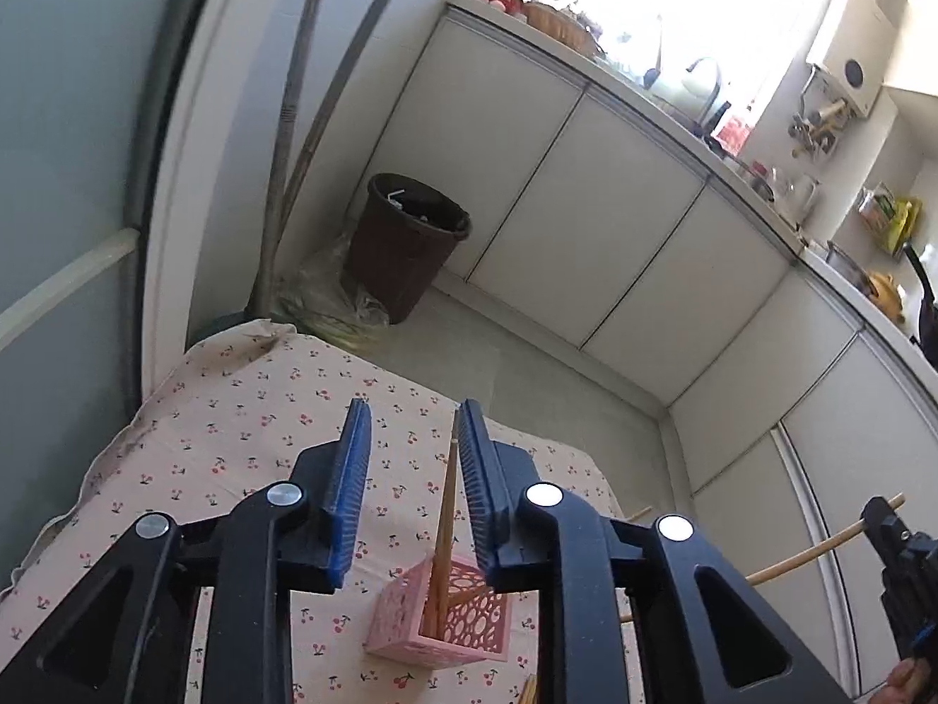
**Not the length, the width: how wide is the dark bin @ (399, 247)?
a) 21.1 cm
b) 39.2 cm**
a

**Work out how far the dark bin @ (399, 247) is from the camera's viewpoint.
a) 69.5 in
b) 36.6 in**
b

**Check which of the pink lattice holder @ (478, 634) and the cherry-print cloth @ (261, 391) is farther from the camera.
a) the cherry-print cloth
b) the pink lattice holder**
a

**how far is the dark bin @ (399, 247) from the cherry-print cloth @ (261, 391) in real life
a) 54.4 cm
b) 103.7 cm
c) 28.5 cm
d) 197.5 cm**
a

